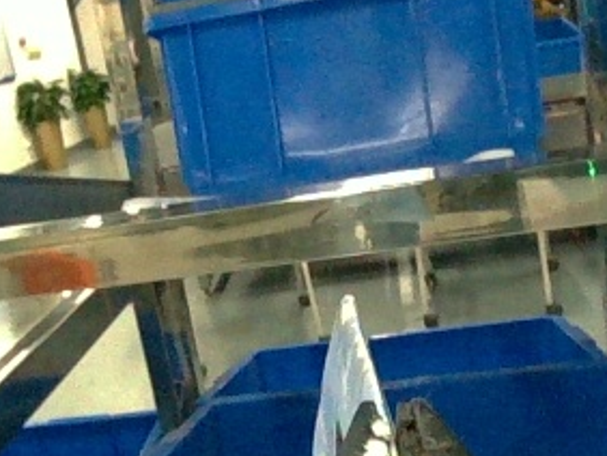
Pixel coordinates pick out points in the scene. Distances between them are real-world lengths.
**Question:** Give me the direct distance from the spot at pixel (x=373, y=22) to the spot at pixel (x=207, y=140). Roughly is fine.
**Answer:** Roughly 186 mm.

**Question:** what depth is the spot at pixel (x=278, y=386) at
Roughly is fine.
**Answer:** Roughly 1280 mm.

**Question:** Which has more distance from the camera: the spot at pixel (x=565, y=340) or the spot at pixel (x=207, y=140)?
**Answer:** The spot at pixel (x=565, y=340).

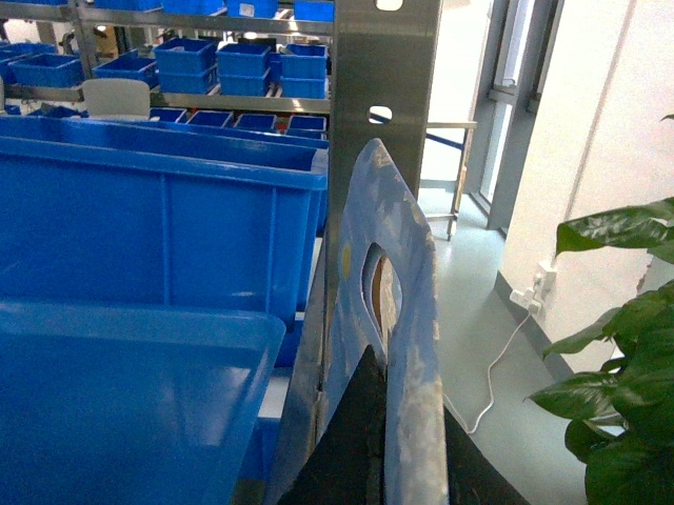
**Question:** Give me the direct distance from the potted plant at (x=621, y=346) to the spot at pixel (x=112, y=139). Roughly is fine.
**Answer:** Roughly 1085 mm.

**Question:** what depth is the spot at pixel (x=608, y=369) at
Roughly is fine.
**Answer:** Roughly 954 mm.

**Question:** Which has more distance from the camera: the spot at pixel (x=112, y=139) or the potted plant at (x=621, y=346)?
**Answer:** The potted plant at (x=621, y=346).

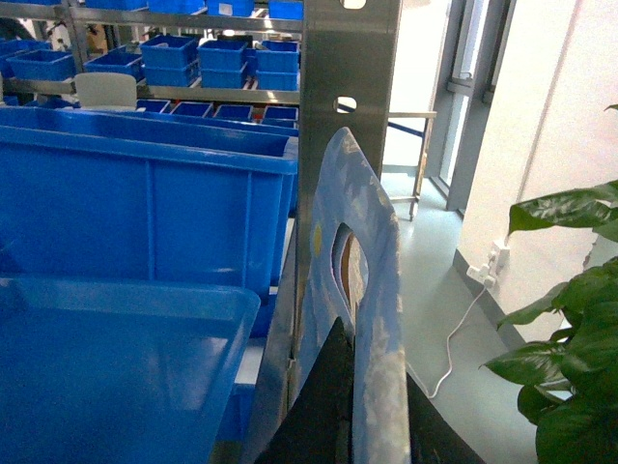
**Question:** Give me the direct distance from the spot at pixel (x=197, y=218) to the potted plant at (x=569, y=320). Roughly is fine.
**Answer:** Roughly 903 mm.

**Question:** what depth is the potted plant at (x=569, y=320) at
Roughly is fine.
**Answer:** Roughly 912 mm.

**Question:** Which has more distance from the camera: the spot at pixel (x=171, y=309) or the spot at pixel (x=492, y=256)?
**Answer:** The spot at pixel (x=492, y=256).

